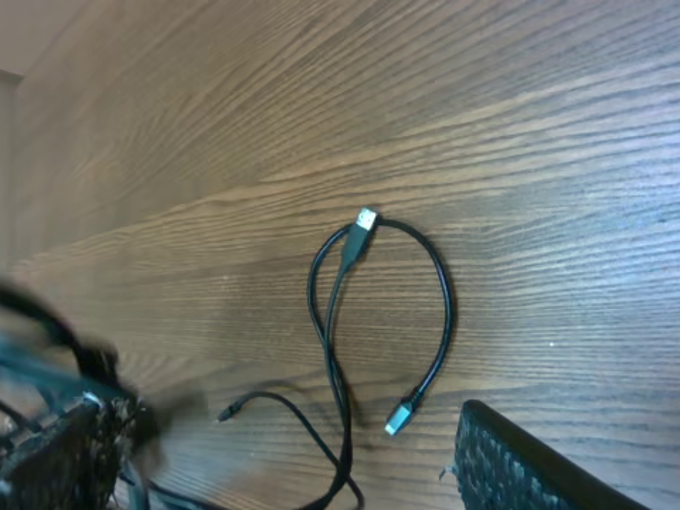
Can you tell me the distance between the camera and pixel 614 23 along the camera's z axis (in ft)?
0.806

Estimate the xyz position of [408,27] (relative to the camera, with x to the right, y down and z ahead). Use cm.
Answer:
(4.6, -15.6, 31.9)

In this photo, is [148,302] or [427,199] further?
[148,302]

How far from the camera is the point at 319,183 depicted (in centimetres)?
36.5

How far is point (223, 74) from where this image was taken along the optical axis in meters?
0.447

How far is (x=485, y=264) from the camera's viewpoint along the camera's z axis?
0.926ft

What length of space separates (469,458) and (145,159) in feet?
1.785

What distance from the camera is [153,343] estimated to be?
51.4 cm

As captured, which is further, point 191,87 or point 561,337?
point 191,87

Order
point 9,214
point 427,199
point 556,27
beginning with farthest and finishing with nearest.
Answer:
point 9,214 > point 427,199 > point 556,27

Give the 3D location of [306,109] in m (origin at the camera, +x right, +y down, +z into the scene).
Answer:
(-0.028, -0.119, 0.376)

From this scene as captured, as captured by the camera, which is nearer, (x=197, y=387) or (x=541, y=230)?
(x=541, y=230)

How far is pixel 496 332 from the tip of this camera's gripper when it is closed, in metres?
0.208

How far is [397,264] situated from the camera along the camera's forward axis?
0.319 metres

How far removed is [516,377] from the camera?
0.269m

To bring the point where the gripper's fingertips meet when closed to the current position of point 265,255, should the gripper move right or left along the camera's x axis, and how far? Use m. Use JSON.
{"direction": "left", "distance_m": 0.056}

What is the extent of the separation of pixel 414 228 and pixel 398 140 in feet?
0.205

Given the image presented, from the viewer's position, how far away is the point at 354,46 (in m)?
0.347

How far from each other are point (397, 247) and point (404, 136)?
0.247 ft

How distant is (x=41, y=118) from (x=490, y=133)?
838 mm

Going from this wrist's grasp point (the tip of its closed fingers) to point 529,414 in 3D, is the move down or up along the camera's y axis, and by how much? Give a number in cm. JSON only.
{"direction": "down", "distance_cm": 5.4}

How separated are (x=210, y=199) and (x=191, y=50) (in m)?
0.173

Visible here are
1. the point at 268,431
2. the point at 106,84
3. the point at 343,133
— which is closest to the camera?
the point at 343,133

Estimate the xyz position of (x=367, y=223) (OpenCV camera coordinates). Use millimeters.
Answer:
(19, -23, 329)

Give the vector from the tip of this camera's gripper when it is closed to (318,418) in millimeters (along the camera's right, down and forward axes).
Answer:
(-8, 93, 264)

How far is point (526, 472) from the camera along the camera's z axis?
0.071 meters

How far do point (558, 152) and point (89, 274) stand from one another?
0.612m
